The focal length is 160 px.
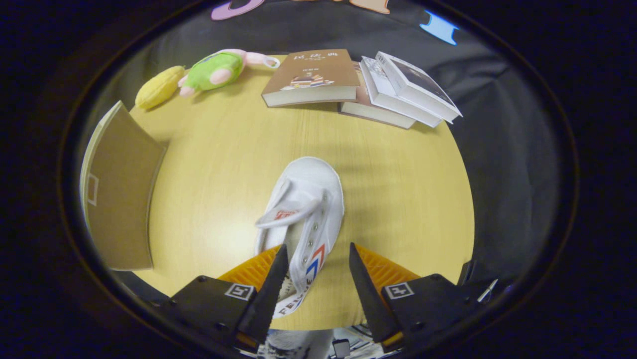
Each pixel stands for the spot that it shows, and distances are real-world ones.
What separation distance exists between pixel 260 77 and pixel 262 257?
0.431 meters

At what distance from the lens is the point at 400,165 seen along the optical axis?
27.0 cm

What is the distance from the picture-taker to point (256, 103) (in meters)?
0.268

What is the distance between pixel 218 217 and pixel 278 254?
0.427 feet

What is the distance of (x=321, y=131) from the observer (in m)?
0.266

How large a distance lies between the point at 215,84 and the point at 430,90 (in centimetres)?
44.2

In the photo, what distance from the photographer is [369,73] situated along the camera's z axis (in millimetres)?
264

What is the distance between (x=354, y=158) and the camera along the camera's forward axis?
10.13 inches

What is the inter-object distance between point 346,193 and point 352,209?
27 millimetres

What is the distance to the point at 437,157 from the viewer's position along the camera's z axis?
11.80 inches

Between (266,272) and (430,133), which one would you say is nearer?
(266,272)

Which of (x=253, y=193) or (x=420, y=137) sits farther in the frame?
(x=420, y=137)

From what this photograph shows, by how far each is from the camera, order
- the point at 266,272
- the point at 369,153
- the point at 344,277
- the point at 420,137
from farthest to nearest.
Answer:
the point at 420,137 → the point at 369,153 → the point at 344,277 → the point at 266,272

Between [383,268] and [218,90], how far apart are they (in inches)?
18.84

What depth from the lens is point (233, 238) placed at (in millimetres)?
189

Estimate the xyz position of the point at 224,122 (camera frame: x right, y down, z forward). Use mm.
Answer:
(-182, -134, 244)

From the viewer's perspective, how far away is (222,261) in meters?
0.173

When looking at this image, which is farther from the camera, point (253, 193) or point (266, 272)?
point (253, 193)

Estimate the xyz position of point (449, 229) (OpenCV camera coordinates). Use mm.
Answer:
(258, 102, 245)

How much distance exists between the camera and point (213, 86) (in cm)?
22.6

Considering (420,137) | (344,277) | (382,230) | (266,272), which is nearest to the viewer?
(266,272)

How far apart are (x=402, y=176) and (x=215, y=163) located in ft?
1.030

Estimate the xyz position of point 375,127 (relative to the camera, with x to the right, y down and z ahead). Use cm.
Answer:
(10.5, -13.0, 29.0)
